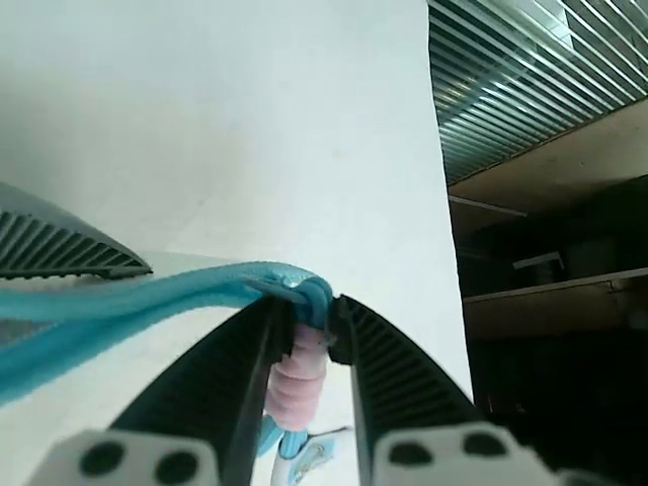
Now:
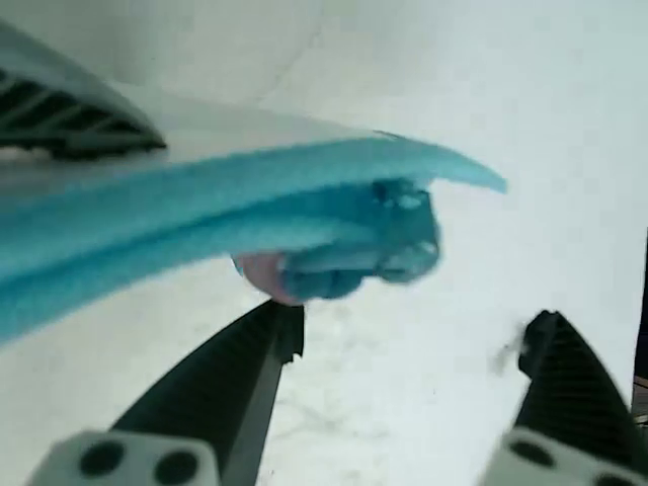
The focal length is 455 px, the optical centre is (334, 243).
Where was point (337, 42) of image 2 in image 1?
[216, 206]
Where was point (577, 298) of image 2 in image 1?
hidden
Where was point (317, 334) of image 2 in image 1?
hidden
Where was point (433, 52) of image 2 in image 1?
[289, 211]
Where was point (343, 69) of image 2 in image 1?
[222, 225]
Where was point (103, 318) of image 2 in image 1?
[7, 454]
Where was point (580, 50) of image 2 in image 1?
[391, 207]
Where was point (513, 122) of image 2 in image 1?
[353, 258]
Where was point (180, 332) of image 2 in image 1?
hidden
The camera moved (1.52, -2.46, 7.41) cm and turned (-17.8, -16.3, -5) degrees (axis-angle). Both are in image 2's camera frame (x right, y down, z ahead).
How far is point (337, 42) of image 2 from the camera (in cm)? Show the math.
Same point in image 1: (216, 206)
Lens distortion: small
Without the rotation = (216, 206) rotated by (17.8, 16.3, 5) degrees = (355, 53)
Disparity in x = 355 - 337 = 18 px
Pixels from centre = 355 - 334 = 21 px
Depth = (focal length * move right - pixels from centre * move ahead) / disparity = (455 * 1.52 - 21 * 7.41) / 18 = (691.6 - 155.61) / 18 = 535.99 / 18 = 29.8 cm
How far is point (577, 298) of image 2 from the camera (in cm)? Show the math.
Same point in image 1: hidden, so can't triangulate
Depth ≈ 38.4 cm
